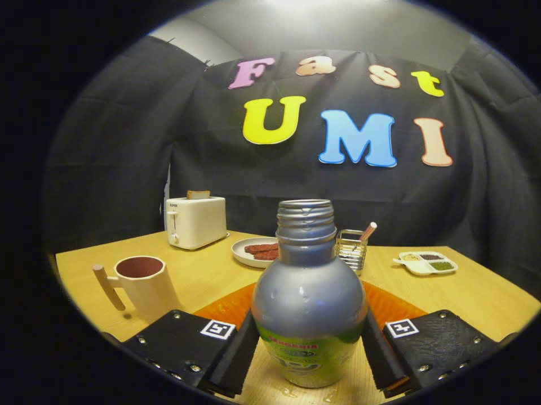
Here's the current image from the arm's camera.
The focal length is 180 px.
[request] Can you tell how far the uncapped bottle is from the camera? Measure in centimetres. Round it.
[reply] 7 cm.
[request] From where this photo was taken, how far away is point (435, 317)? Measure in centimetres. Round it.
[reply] 5 cm.
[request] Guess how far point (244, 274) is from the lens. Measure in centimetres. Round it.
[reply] 34 cm.
